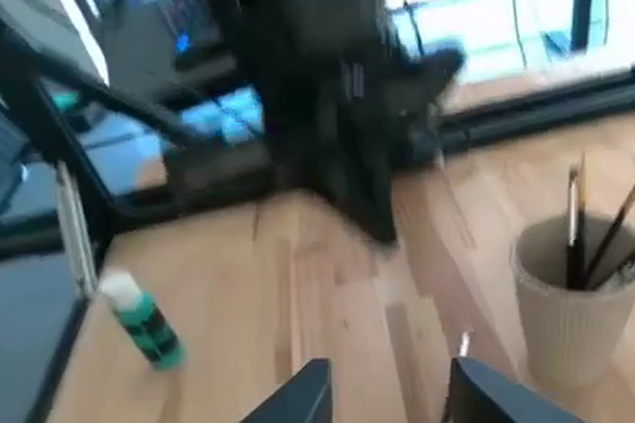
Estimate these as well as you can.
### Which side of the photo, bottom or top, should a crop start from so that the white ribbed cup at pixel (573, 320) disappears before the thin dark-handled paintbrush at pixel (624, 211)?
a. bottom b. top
a. bottom

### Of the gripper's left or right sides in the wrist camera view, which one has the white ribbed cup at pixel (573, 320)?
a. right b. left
a. right

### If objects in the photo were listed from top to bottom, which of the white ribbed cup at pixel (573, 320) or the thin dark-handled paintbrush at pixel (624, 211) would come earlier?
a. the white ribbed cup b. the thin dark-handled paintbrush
b. the thin dark-handled paintbrush

